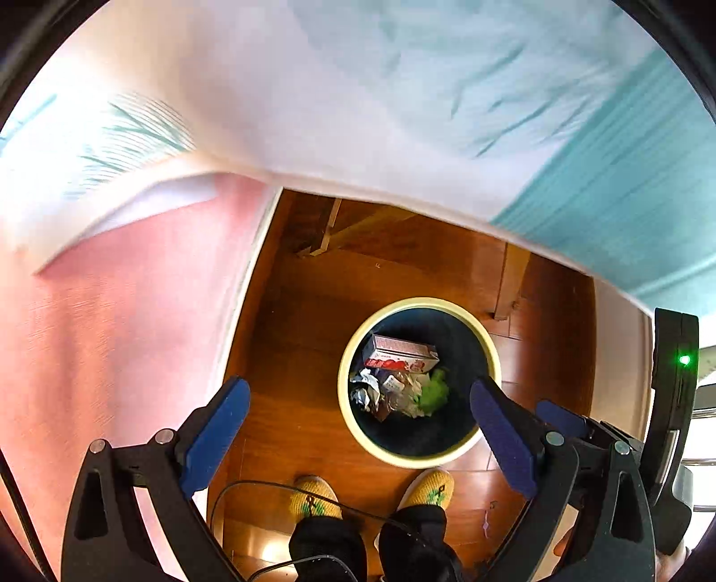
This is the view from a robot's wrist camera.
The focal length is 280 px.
the reddish wooden floor located at (304, 340) / point (383, 358) distance: 190 mm.
flat red-and-white cardboard carton (x, y): (402, 353)
depth to the crumpled green paper wad: 482 mm.
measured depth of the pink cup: Not in frame.
